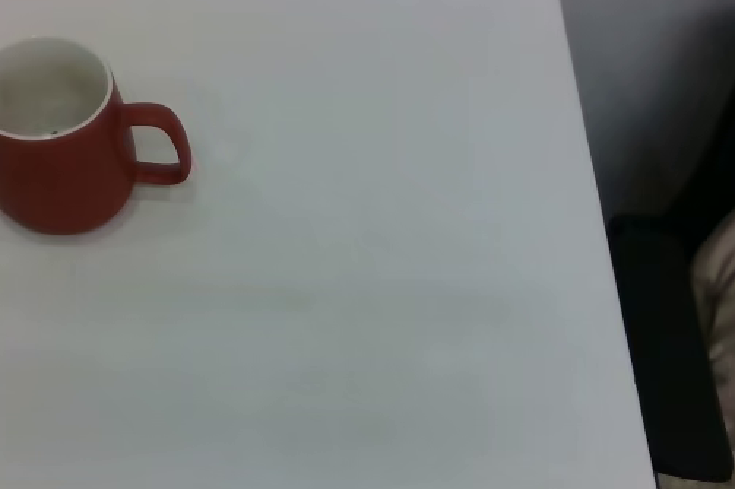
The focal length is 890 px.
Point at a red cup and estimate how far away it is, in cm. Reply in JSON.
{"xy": [50, 121], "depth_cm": 56.8}
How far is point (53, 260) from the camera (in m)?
0.54
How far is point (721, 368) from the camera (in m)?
0.74
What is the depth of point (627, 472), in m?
0.50
